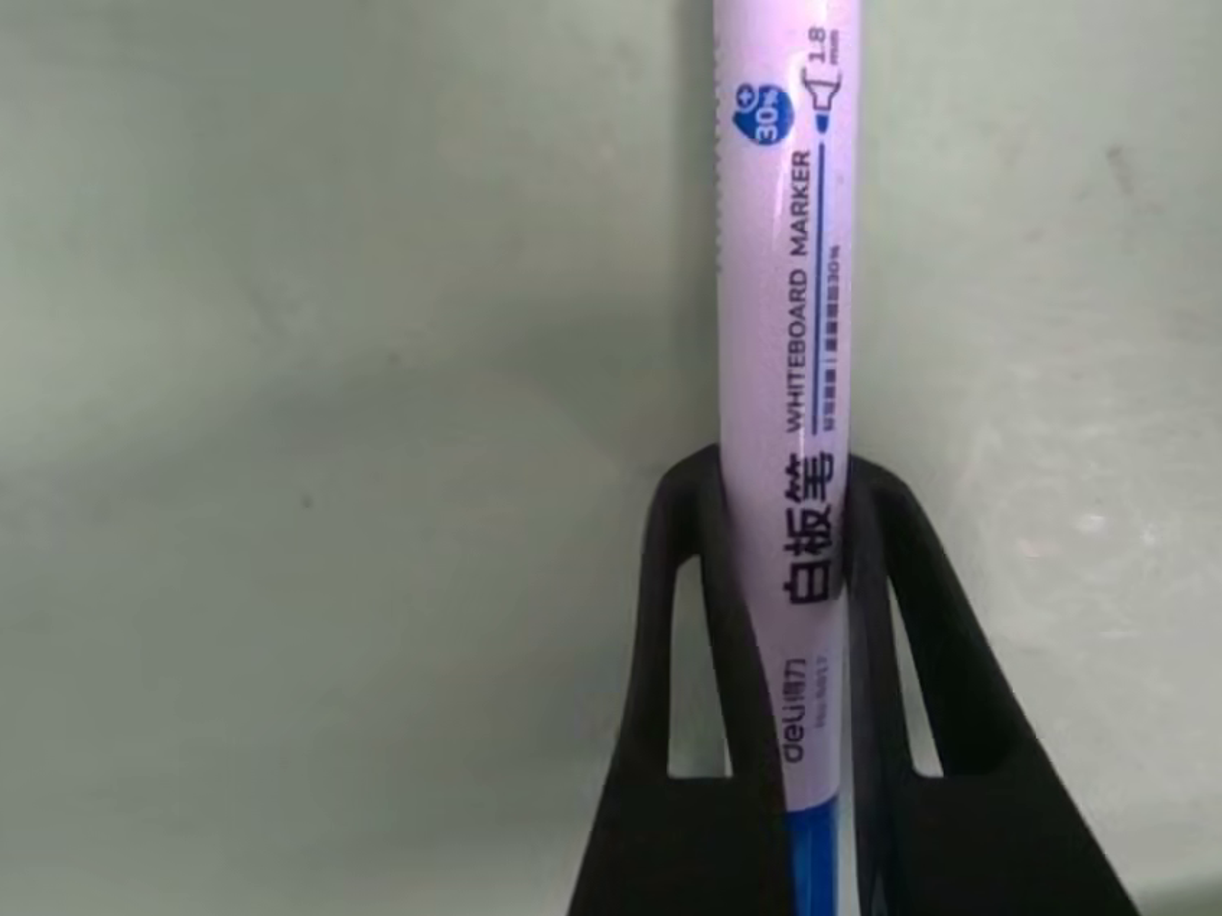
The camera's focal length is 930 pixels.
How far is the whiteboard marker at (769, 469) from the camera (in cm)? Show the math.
True span ≈ 1.4 cm
Opposite edges: (722, 470), (848, 469)
Span in the image = √((848 - 722)² + (470 - 469)²) = 126 px
Distance from the camera = focal length × true span / span in the image = 930 × 1.4 / 126 = 10.3 cm
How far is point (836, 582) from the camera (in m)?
0.105
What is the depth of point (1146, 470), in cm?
12.1
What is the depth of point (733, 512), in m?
0.104
